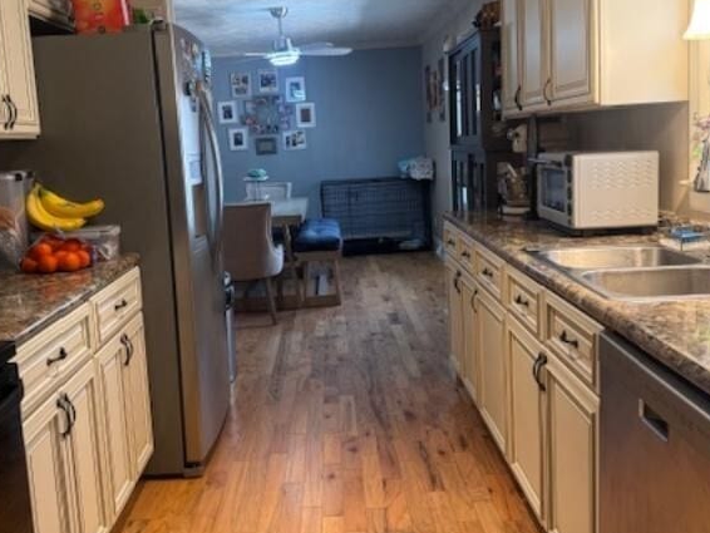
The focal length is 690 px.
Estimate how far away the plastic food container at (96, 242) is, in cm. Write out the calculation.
Edge pixels: (73, 237), (120, 237)
Physical size: about 17.4 cm
Size in the image = 120 - 73 = 47 px
Distance from the camera = focal length * physical size / size in the image = 690 * 17.4 / 47 = 255.4 cm
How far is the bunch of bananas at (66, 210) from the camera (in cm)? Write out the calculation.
Edge pixels: (27, 194), (102, 212)
Physical size: about 28.8 cm
Size in the image = sqrt((102 - 27)^2 + (212 - 194)^2) = 77 px
Distance from the camera = focal length * physical size / size in the image = 690 * 28.8 / 77 = 258.1 cm
